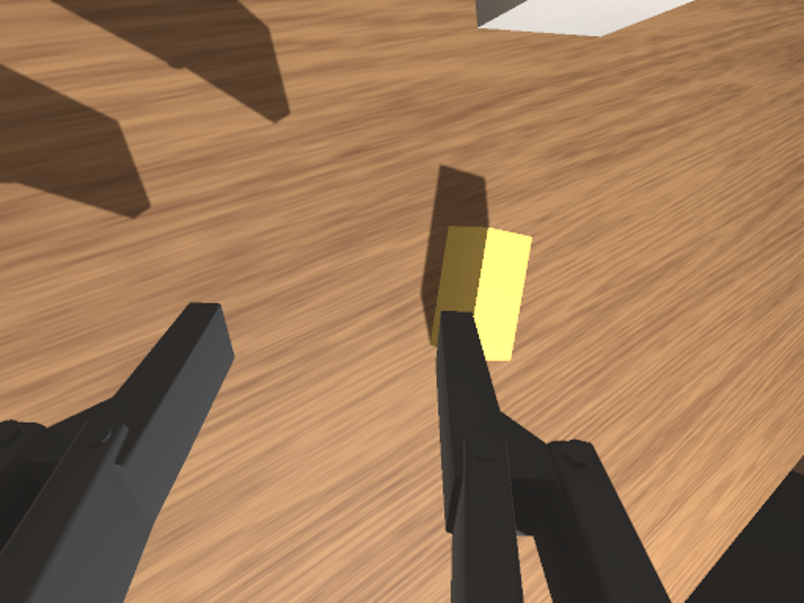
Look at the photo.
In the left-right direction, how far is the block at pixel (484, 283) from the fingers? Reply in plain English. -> The left-right offset of the block at pixel (484, 283) with respect to the end effector is 1.9in to the right.
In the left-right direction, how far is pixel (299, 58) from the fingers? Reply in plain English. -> The left-right offset of pixel (299, 58) with respect to the end effector is 0.8in to the left.
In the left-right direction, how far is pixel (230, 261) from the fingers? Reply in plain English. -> The left-right offset of pixel (230, 261) with respect to the end effector is 1.7in to the left.
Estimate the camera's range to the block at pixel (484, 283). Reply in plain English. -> Measured from the camera, the block at pixel (484, 283) is 7.0in away.
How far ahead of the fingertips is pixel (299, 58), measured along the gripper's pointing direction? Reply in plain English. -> Counting only the direction the gripper points, pixel (299, 58) is ahead of the jaw tips by 3.4in.
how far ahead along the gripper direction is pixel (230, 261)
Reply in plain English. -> To be level with pixel (230, 261), the gripper must still advance 1.7in.
